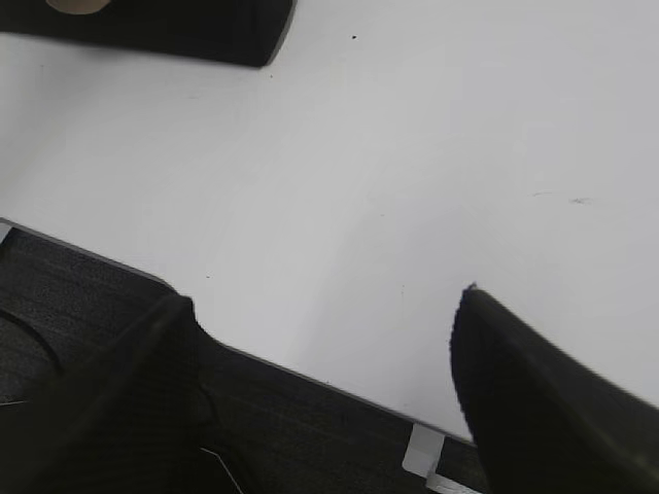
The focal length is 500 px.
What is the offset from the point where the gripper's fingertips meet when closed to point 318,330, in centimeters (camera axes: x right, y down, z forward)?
(-0.7, 3.9, 19.7)

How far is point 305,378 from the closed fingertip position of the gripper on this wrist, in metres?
0.206

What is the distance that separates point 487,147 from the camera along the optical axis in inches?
14.35

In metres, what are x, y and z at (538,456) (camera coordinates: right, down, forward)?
(0.032, 0.036, 0.079)

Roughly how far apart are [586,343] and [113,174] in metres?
0.334

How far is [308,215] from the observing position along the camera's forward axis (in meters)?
0.347

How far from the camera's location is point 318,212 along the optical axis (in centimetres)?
34.8

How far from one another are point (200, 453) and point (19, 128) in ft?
2.610

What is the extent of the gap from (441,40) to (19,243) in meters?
1.177

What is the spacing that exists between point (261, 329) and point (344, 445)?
2.536 feet

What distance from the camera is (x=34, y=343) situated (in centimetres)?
112.5

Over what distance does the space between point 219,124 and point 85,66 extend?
0.122m

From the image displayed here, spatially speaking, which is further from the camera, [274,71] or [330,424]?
[330,424]

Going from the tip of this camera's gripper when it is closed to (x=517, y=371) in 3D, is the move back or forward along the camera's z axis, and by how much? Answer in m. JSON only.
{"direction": "back", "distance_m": 0.034}

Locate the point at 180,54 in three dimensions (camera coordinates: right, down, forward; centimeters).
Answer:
(-11.9, -13.7, 40.0)

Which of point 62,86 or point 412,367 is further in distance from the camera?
point 62,86

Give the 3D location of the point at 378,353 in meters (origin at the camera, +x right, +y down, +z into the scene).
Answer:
(0.029, 0.077, 0.312)

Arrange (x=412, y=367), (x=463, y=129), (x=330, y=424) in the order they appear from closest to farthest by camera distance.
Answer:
(x=412, y=367) < (x=463, y=129) < (x=330, y=424)

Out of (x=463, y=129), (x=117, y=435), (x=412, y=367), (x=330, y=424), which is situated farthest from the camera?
(x=330, y=424)

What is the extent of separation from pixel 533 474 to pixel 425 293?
246 mm

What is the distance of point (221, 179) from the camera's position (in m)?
0.360

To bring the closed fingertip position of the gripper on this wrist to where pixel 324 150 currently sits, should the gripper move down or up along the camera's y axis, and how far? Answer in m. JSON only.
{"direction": "up", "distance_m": 0.082}

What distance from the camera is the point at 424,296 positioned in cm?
32.5

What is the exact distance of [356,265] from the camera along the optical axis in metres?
0.333

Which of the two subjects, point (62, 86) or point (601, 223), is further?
point (62, 86)

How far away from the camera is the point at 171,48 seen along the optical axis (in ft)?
1.303

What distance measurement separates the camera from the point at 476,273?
33.0 cm
